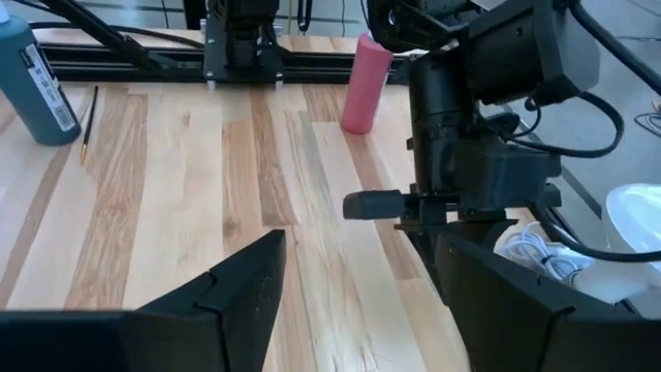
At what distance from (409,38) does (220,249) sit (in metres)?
0.270

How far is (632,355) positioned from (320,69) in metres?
0.600

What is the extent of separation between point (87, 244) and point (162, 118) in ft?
0.682

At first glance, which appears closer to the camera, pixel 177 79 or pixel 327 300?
pixel 327 300

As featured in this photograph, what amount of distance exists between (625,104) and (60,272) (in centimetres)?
365.8

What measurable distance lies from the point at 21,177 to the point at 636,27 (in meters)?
5.378

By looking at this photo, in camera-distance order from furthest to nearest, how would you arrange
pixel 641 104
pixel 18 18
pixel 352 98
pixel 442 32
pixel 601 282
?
1. pixel 641 104
2. pixel 352 98
3. pixel 18 18
4. pixel 601 282
5. pixel 442 32

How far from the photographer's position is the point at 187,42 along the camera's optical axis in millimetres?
603

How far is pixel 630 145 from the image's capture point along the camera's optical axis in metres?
2.306

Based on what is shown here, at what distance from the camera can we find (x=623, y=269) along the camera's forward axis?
0.245 meters

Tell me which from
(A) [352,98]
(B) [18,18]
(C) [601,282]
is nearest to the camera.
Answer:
(C) [601,282]

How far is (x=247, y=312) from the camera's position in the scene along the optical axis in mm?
71

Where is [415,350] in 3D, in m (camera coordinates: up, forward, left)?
(-0.153, 0.313, -0.080)

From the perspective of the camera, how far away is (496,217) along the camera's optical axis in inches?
10.59

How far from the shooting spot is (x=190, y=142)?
44.9cm

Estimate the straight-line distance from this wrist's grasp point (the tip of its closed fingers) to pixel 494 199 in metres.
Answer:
0.148

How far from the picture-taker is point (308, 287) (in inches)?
13.35

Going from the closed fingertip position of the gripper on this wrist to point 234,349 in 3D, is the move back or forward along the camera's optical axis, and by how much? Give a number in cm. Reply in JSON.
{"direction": "back", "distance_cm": 4.3}

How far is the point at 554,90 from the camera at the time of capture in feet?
0.714

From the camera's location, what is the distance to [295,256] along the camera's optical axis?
1.181 ft

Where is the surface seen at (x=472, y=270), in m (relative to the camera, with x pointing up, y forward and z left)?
(-0.021, 0.083, -0.035)

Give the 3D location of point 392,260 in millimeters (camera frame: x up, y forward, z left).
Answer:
(-82, 374, -69)

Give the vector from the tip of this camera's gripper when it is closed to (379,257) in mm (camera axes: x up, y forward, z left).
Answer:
(-60, 265, -44)

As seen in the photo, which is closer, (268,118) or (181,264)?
(181,264)

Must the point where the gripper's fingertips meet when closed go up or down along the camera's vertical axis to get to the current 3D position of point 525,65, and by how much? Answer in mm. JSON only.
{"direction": "up", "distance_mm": 101}

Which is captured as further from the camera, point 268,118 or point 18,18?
point 268,118

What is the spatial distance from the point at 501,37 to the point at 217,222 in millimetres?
317
